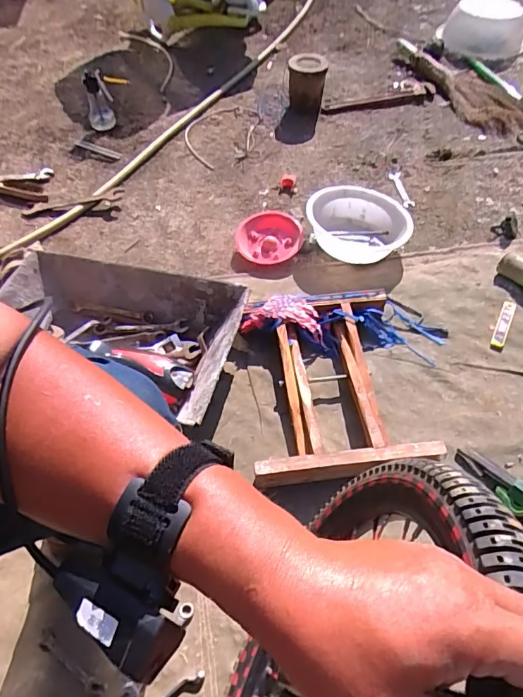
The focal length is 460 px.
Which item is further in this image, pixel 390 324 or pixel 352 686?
pixel 390 324

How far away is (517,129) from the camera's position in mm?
1341

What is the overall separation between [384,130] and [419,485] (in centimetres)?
127.7

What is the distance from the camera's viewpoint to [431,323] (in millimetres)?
964

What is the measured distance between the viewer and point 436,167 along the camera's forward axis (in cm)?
130.4

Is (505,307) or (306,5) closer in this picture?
(505,307)

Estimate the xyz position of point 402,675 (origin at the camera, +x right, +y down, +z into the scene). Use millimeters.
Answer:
(54, 125, 172)

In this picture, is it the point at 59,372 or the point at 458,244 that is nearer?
the point at 59,372

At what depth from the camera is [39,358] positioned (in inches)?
10.63

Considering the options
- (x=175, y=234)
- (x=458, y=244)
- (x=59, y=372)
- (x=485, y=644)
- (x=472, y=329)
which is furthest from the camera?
(x=175, y=234)

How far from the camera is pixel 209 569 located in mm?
209

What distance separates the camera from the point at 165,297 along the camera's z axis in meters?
0.97

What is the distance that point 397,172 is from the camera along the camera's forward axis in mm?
1302

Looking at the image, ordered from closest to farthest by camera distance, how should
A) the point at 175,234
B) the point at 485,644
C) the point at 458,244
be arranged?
the point at 485,644 < the point at 458,244 < the point at 175,234

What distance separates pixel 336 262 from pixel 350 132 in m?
0.54

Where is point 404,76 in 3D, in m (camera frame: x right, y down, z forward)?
(0.468, -0.887, 1.534)

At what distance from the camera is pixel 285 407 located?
862mm

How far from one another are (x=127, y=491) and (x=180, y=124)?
1.55 metres

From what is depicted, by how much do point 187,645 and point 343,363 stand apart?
0.54m

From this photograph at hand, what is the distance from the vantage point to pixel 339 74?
1593mm

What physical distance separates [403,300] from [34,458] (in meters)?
0.90

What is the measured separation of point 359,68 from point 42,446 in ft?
5.85

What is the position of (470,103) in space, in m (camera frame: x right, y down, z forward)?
(0.627, -0.735, 1.406)
